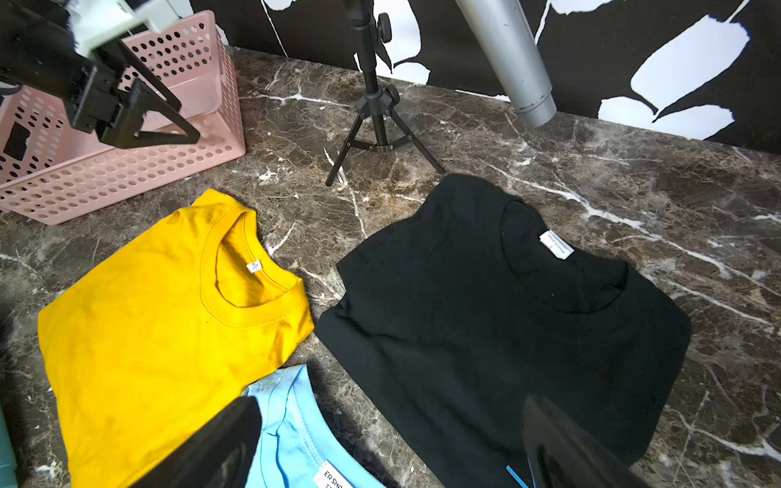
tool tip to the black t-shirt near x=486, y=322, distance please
roughly 20.7 centimetres

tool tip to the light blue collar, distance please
roughly 19.9 centimetres

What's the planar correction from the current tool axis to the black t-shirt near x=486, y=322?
9.9 centimetres right / 9.6 centimetres down

